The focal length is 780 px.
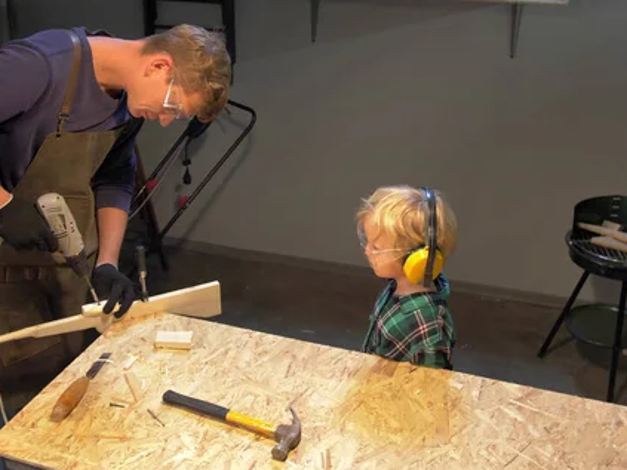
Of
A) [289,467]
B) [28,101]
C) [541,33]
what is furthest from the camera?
[541,33]

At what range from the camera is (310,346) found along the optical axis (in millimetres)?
1909

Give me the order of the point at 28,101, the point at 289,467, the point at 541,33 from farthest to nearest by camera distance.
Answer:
the point at 541,33 > the point at 28,101 > the point at 289,467

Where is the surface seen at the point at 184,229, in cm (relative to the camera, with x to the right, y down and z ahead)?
(-72, -3, 429)

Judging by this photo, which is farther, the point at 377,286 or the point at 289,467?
the point at 377,286

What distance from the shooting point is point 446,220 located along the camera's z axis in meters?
1.83

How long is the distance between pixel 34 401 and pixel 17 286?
567 millimetres

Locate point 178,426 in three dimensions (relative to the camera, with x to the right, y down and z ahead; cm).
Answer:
(-28, 39, 158)

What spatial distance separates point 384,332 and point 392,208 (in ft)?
1.03

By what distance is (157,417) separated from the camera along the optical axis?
161 cm

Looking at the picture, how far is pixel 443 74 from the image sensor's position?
3.59m

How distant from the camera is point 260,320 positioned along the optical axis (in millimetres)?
3639

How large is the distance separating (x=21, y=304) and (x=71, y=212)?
0.31 m

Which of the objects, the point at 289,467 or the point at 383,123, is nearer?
the point at 289,467

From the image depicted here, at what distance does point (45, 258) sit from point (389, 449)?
1111 millimetres

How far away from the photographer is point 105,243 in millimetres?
2186

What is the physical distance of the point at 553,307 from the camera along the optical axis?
383 cm

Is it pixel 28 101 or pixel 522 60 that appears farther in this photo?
pixel 522 60

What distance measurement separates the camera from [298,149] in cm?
393

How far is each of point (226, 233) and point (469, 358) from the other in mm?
1523

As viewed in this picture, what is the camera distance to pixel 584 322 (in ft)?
11.3

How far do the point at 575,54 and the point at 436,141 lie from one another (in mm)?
706

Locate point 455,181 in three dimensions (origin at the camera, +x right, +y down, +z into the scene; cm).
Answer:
(68, -25, 376)
